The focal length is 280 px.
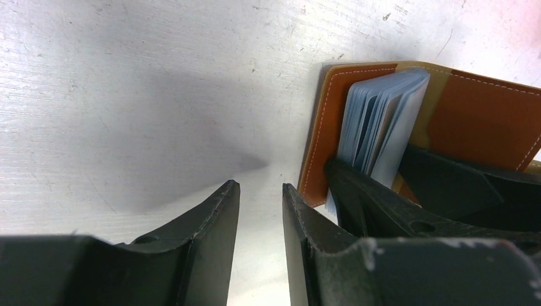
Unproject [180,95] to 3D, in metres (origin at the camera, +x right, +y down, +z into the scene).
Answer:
(-0.039, -0.027, 0.121)

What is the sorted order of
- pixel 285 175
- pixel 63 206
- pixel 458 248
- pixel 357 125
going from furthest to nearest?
pixel 285 175 → pixel 357 125 → pixel 63 206 → pixel 458 248

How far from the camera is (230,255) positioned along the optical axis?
11.9 cm

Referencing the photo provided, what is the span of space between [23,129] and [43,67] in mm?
25

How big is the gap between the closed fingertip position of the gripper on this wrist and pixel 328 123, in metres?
0.057

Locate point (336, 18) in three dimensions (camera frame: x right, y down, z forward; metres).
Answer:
(0.034, -0.069, 0.138)

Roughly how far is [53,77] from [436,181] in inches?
8.17

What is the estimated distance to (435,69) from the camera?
0.175 meters

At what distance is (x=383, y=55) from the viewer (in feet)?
0.541

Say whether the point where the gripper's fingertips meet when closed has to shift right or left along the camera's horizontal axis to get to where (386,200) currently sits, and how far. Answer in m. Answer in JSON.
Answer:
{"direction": "right", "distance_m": 0.063}

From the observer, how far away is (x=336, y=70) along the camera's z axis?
14.8 cm

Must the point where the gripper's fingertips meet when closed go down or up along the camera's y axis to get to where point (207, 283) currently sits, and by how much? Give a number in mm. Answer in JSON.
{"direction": "down", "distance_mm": 19}

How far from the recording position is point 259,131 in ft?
0.497

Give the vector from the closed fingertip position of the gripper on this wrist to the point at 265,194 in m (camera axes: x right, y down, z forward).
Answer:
(0.003, 0.008, 0.031)

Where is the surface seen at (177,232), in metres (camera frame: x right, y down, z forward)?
(-0.026, 0.022, 0.079)

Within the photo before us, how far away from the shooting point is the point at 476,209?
0.161 m

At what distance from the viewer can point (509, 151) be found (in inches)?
6.35

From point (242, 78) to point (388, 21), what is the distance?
0.092 m

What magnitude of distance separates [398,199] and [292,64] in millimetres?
86

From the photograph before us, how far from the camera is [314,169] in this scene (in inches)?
7.14

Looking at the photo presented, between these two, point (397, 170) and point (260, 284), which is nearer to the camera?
point (397, 170)

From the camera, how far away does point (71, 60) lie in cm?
9.7

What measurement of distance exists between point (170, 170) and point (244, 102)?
1.99 inches

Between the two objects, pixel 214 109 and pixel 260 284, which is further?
pixel 260 284

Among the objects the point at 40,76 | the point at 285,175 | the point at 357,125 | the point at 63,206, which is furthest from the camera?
the point at 285,175

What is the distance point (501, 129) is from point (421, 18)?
8.1cm

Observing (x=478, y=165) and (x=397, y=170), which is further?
(x=397, y=170)
